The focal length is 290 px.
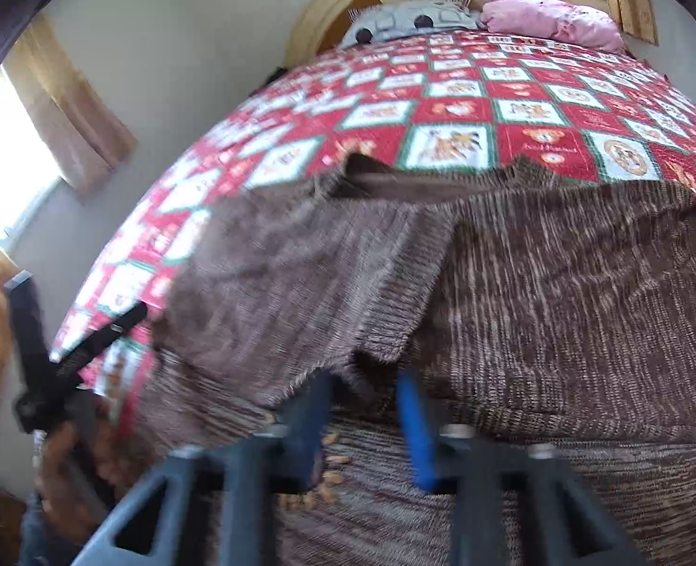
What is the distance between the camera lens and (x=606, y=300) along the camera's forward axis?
102 millimetres

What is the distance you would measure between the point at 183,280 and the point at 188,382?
0.309 ft

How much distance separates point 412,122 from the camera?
0.920ft

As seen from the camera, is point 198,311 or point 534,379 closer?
point 534,379

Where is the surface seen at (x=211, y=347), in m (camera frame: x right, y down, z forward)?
(-0.092, 0.041, 0.175)

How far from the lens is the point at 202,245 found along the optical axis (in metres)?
0.242

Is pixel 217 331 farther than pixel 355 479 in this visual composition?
Yes

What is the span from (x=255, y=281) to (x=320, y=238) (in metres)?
0.053

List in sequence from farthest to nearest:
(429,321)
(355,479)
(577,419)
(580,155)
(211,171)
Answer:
(211,171), (580,155), (429,321), (355,479), (577,419)

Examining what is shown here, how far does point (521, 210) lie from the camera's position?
150 mm

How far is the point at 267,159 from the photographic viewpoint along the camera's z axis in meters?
0.339

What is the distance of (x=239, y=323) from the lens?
0.177 meters

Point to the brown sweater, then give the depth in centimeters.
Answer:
(547, 306), 11.6 centimeters

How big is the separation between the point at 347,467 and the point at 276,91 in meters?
0.908

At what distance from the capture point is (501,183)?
176 millimetres

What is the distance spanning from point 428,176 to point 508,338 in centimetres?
13.7

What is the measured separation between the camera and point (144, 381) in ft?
0.611

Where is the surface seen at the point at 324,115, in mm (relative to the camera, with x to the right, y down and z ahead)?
(-38, -252, 382)
